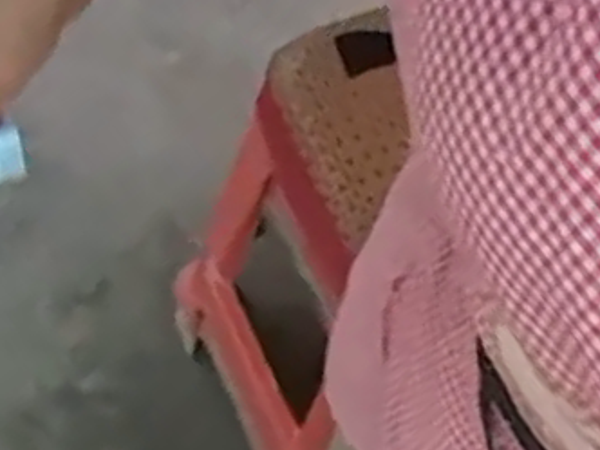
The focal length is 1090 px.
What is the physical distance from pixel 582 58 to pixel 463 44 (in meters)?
0.036

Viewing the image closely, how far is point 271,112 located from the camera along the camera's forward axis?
0.894m

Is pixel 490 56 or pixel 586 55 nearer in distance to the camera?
pixel 586 55

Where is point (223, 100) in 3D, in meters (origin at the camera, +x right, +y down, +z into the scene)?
(-0.108, -0.174, 1.532)

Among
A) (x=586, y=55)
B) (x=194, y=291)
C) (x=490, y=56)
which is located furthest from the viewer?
(x=194, y=291)

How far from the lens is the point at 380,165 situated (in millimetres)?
852

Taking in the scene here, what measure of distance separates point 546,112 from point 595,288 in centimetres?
3.6

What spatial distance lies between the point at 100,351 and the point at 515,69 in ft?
4.036

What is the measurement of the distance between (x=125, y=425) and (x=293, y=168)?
604mm

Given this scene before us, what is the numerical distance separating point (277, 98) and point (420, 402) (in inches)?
17.68

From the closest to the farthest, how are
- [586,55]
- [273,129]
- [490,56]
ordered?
[586,55], [490,56], [273,129]

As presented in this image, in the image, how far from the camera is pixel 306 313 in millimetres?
1411

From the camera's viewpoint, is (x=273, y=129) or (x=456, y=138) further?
(x=273, y=129)

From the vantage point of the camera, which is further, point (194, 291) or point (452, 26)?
point (194, 291)

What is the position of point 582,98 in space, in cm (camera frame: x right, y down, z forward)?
(5.1, -2.3, 20.4)

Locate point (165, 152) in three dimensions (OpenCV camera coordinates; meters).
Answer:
(-0.185, -0.099, 1.491)

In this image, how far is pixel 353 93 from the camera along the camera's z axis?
877mm

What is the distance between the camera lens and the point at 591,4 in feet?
0.651

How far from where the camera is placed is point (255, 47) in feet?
5.081

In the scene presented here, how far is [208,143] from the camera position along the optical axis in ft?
4.998

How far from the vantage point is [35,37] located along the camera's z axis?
43.6 centimetres

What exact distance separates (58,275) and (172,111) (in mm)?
275

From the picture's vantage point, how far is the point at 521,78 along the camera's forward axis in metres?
0.220
